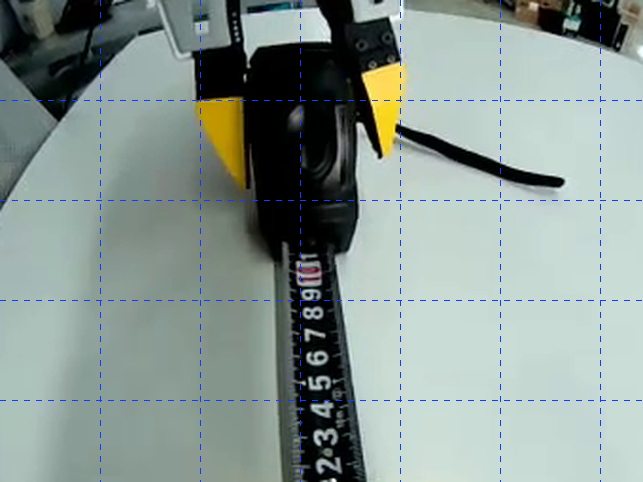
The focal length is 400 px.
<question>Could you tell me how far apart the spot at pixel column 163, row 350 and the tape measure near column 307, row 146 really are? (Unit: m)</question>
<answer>0.105</answer>
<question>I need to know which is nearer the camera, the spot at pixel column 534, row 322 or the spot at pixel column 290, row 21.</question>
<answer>spot at pixel column 534, row 322</answer>
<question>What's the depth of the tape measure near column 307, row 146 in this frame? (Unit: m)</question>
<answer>0.162</answer>
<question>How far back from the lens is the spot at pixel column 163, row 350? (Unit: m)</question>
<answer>0.158</answer>
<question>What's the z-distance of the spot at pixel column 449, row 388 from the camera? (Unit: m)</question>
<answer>0.145</answer>
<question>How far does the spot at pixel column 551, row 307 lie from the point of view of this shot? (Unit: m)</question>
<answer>0.171</answer>
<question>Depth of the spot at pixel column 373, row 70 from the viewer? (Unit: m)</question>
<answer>0.173</answer>
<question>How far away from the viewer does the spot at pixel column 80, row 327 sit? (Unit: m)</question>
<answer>0.166</answer>
